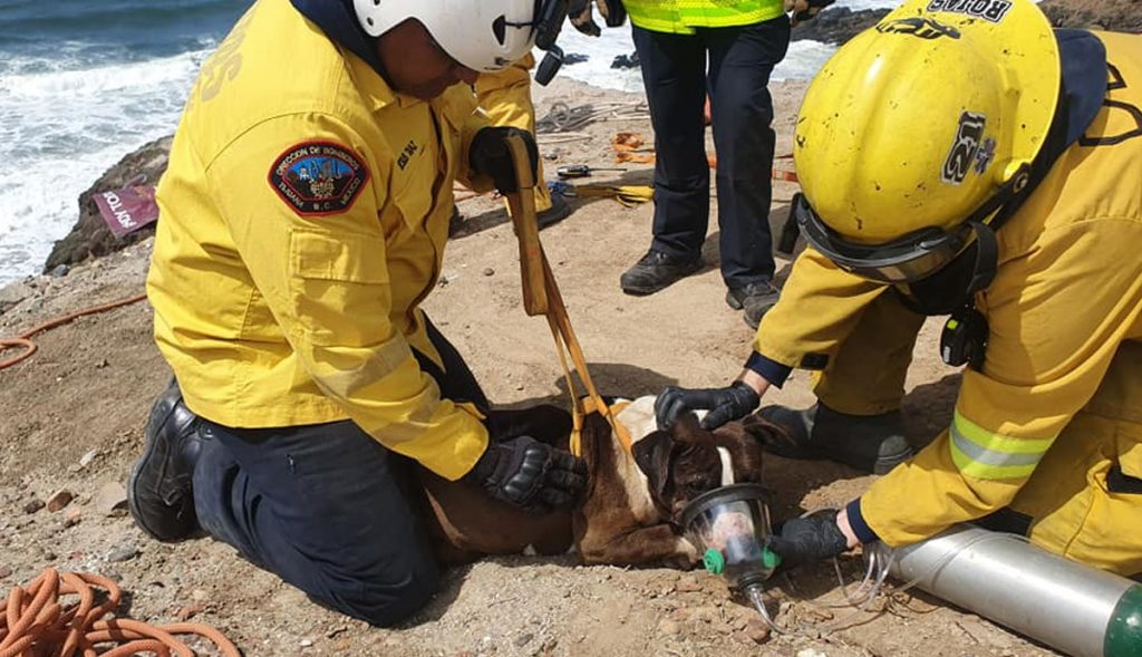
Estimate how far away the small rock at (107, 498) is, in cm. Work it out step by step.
Edge pixels: (92, 499), (127, 499)
Actual size ≈ 11.4 cm
Size in pixels = 127 − 92 = 35 px
Focal length ≈ 1040 px
Depth = focal length × actual size / size in pixels = 1040 × 11.4 / 35 = 338.7 cm
